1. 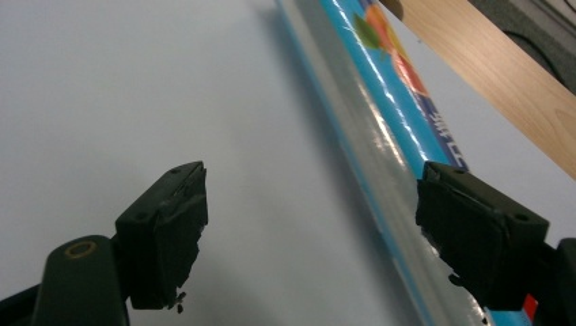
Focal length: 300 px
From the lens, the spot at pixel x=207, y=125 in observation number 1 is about 21 cm away.
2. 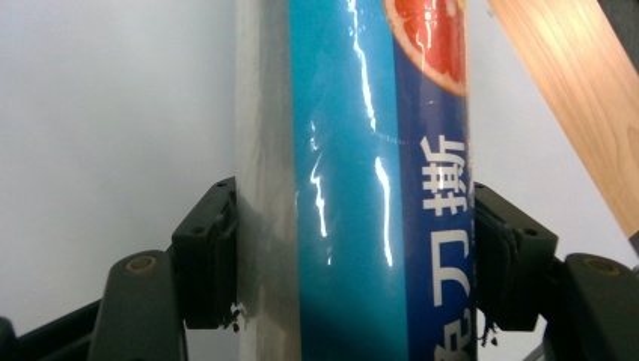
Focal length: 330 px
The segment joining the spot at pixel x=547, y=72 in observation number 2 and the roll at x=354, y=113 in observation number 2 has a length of 26 cm.
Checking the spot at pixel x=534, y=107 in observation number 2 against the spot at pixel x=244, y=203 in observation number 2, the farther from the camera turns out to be the spot at pixel x=534, y=107 in observation number 2.
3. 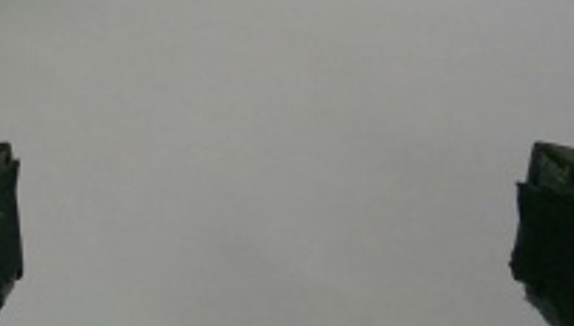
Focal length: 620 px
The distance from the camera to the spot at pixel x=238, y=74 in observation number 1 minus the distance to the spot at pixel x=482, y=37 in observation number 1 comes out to -7 cm.
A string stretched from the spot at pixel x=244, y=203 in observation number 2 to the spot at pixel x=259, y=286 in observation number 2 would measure 2 cm.
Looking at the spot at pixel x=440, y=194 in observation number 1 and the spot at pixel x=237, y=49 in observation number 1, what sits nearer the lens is the spot at pixel x=440, y=194 in observation number 1.
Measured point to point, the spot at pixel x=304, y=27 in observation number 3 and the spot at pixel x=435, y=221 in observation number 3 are 12 cm apart.
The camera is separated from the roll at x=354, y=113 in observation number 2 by 6 cm.
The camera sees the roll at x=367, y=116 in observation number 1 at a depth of 18 cm.
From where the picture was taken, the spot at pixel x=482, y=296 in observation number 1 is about 7 cm away.
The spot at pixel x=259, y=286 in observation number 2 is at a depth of 7 cm.
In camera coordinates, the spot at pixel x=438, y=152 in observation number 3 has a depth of 24 cm.
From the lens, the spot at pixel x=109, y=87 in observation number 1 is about 20 cm away.
